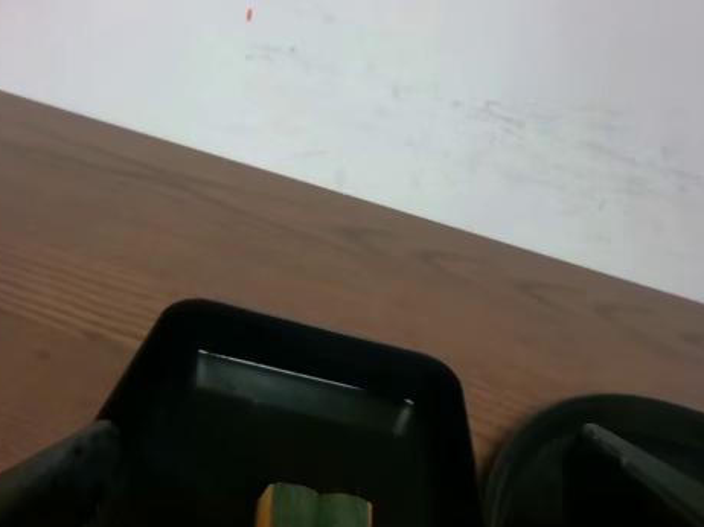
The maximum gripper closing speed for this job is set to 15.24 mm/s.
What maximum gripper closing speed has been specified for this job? The maximum gripper closing speed has been specified as 15.24 mm/s.
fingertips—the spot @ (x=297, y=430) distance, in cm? 21.3 centimeters
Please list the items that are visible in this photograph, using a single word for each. Tray, block, bowl, table, wall, gripper
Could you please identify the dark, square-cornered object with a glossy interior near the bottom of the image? It appears to be a black rectangular tray or shallow container.
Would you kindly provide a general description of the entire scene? The photograph shows a brown wood-grain surface set against a pale wall bearing dark scuffs and a small red mark. A black container holding a partly visible green and yellowish item rests on the surface, with a dark rounded object to its right. Dark gripper fingers intrude at the lower left and lower right edges.
